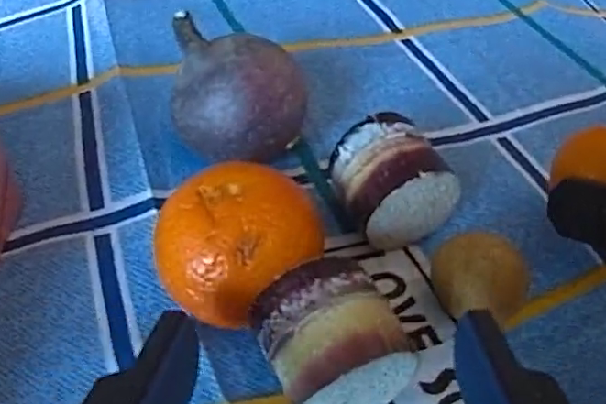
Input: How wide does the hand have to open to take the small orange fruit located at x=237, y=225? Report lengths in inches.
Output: 1.7 in
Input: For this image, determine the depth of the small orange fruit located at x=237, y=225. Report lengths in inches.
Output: 5.3 in
